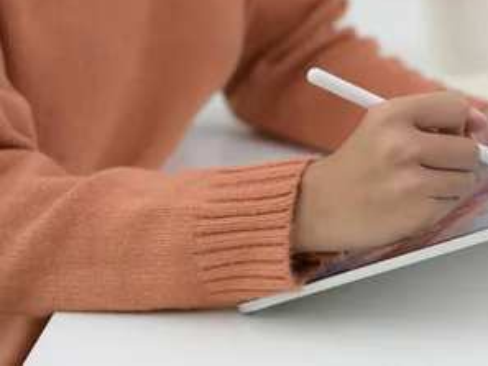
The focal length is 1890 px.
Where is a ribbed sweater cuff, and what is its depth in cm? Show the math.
Pixel: (250, 232)
Edges: (239, 301), (262, 164)
Size in the image = sqrt((262 - 239)^2 + (301 - 164)^2) = 139 px
Real size ≈ 8.0 cm
Distance = focal length * real size / size in the image = 1890 * 8.0 / 139 = 108.8 cm
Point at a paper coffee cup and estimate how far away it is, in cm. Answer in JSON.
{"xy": [464, 4], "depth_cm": 162.7}
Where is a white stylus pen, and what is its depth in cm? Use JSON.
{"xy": [375, 100], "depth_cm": 109.6}
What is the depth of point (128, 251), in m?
1.101
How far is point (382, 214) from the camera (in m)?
1.077
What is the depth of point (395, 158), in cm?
106.6
